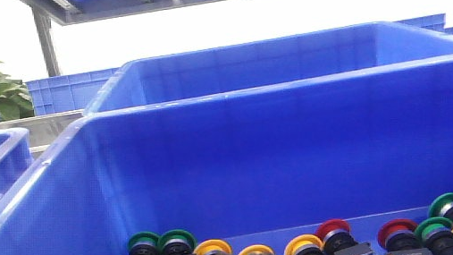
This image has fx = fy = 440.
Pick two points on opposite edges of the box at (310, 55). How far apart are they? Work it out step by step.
Real span: about 42.4 cm
Edges: (101, 89), (445, 34)
Span in the image = sqrt((445 - 101)^2 + (89 - 34)^2) = 348 px
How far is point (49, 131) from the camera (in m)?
1.007
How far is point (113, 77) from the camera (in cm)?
59.5
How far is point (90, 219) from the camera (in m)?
0.369
